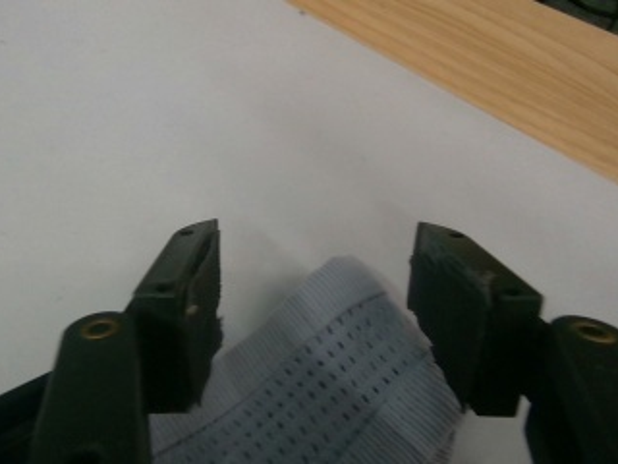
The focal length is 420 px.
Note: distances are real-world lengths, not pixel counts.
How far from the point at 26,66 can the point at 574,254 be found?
225 millimetres

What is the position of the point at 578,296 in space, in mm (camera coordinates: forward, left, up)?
(129, -78, -19)

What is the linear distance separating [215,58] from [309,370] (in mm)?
137

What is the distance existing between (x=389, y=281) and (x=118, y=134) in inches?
4.52

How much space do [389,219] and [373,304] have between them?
0.167ft

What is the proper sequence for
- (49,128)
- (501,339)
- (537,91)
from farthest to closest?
(537,91)
(49,128)
(501,339)

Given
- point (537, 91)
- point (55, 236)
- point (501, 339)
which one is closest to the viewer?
point (501, 339)

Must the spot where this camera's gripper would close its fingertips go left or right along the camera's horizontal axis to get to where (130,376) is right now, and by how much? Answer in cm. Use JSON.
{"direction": "left", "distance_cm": 2.2}

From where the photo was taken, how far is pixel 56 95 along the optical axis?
0.167 m

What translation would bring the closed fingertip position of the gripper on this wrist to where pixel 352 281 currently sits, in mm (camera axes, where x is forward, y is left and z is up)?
(-6, -12, -6)

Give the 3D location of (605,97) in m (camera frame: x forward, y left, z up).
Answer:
(0.189, -0.126, 0.057)

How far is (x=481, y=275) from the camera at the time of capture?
0.074 m

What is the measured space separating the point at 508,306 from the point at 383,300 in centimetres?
2.8

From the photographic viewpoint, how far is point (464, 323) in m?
0.075

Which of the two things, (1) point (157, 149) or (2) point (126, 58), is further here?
(2) point (126, 58)

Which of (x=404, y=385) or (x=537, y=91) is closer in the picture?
(x=404, y=385)

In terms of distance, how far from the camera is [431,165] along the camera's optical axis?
0.491ft

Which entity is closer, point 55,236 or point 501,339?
point 501,339

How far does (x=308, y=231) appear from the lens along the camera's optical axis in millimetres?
138

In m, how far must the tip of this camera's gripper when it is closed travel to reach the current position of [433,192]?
0.057

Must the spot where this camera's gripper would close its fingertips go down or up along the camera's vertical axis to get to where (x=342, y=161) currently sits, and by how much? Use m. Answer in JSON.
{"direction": "up", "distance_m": 0.031}

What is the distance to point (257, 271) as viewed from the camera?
0.132 metres

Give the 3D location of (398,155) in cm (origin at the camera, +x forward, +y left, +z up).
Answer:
(15.2, -3.1, 2.7)

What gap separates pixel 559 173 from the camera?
0.148 meters

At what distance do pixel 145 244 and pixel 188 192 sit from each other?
2.4 cm

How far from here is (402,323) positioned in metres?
0.089

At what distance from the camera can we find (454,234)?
0.300ft
